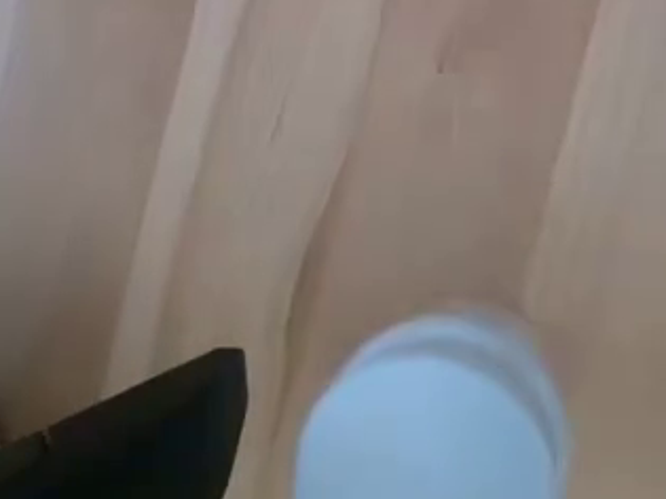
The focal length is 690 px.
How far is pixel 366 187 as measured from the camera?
161 millimetres

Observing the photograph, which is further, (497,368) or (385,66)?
(385,66)

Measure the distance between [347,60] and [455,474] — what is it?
4.32 inches

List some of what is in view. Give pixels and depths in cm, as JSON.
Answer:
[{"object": "bottle", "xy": [430, 487], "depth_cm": 8.3}]

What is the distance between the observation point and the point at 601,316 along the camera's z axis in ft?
0.473

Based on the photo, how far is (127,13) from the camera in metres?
0.182

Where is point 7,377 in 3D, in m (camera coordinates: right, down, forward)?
(-0.083, 0.033, 0.190)

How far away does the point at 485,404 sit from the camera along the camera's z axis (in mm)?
82

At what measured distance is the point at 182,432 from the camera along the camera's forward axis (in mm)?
81

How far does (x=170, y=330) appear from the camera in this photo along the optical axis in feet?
0.577

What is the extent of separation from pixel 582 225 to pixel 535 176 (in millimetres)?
15

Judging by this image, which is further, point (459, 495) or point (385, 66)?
point (385, 66)

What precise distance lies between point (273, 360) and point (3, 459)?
96 millimetres

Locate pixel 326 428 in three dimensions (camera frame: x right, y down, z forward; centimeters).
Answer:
(0.0, 2.3, 8.7)

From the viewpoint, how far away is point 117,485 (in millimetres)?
70

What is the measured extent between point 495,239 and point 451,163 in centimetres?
2.0

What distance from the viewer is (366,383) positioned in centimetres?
8.6
